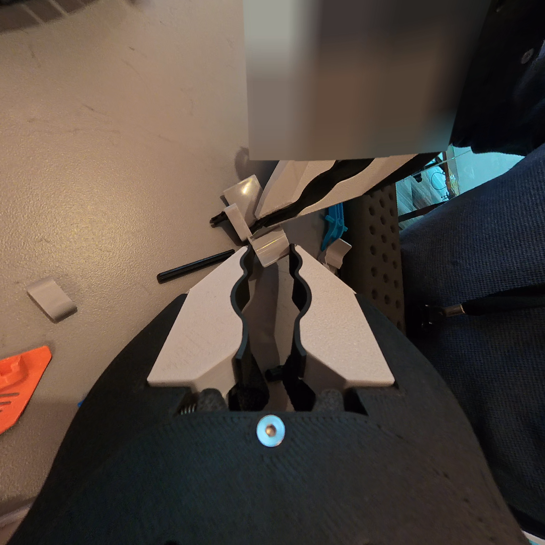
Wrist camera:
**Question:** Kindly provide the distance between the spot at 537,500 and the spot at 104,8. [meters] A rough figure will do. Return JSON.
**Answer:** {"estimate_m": 0.41}

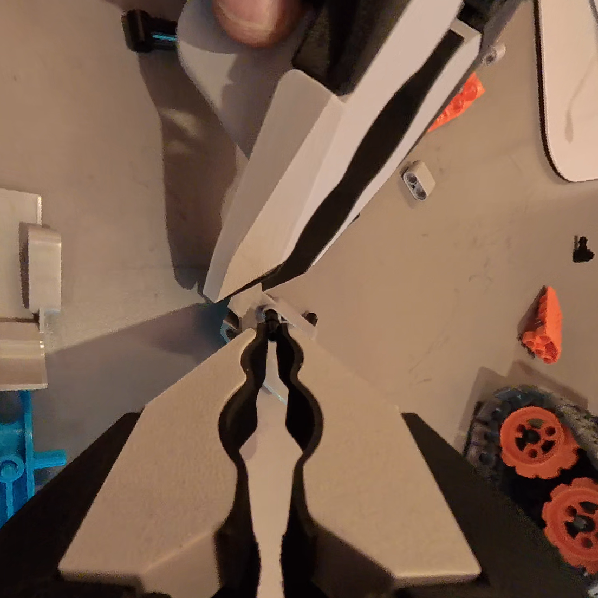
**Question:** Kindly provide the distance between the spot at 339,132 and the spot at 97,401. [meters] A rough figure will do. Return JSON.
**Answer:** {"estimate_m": 0.10}

